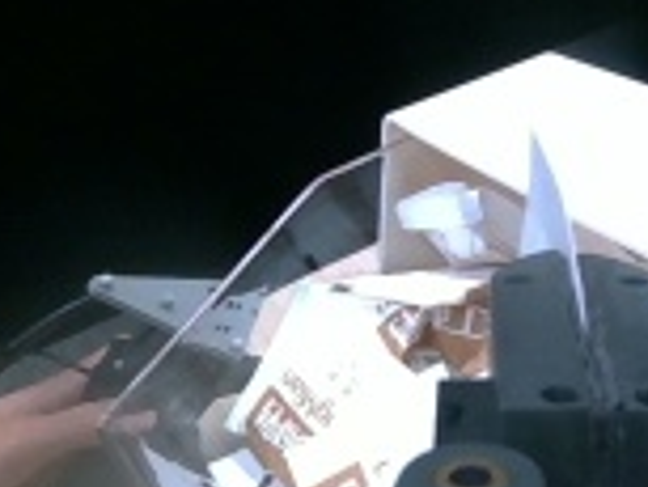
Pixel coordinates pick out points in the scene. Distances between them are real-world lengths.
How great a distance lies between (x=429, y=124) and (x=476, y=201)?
0.113ft

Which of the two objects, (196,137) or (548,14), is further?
(548,14)

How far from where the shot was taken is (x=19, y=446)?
440mm

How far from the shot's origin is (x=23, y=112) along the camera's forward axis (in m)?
0.812

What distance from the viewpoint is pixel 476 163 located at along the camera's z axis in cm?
23.9

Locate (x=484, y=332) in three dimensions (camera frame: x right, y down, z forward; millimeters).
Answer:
(44, 24, 247)

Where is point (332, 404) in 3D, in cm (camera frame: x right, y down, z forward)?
(0.3, 4.3, 25.0)

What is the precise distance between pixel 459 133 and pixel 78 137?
0.637m

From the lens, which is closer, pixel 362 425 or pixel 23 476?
pixel 362 425

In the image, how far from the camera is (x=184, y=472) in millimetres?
267

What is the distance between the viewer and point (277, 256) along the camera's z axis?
0.277m

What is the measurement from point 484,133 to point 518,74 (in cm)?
4.3

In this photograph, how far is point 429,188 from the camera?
0.279 meters

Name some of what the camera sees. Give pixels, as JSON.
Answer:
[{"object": "packet", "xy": [548, 209]}]

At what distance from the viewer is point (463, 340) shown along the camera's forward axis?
24.8cm

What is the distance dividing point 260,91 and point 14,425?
0.525 m

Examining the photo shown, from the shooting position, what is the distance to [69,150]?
843mm

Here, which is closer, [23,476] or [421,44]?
[23,476]
